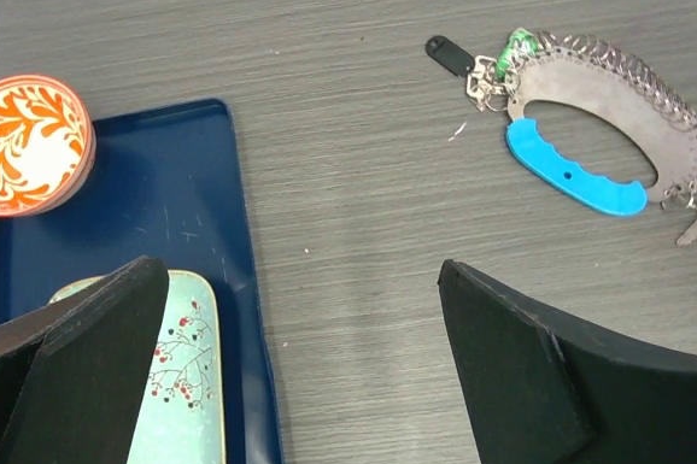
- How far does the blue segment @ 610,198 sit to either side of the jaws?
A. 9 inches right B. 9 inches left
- A
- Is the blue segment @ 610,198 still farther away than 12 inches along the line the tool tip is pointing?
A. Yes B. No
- B
